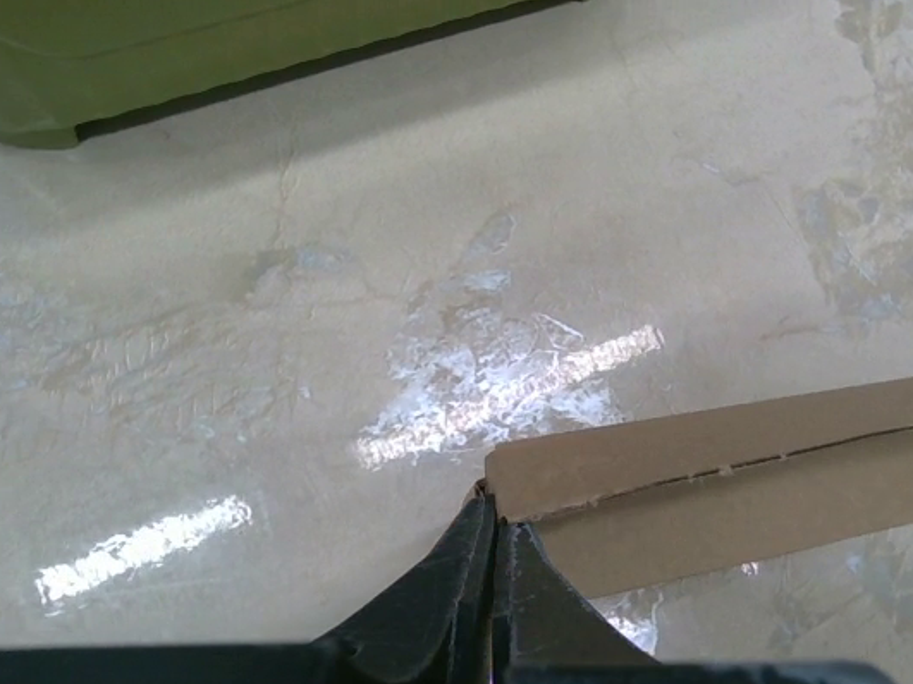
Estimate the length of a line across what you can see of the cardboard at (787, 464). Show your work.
Physical span ≈ 3.8 cm
Endpoints: (777, 399), (801, 548)
Span in the image = √((801 − 777)² + (548 − 399)²) = 151 px
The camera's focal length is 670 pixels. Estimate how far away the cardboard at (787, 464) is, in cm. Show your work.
Depth = focal length × physical span ÷ span in the image = 670 × 3.8 ÷ 151 = 16.9 cm
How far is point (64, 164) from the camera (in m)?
0.269
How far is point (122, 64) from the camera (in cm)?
22.9
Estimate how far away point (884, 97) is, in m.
0.360
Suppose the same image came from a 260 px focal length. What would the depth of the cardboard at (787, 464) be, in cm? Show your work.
Depth = focal length × physical span ÷ span in the image = 260 × 3.8 ÷ 151 = 6.5 cm
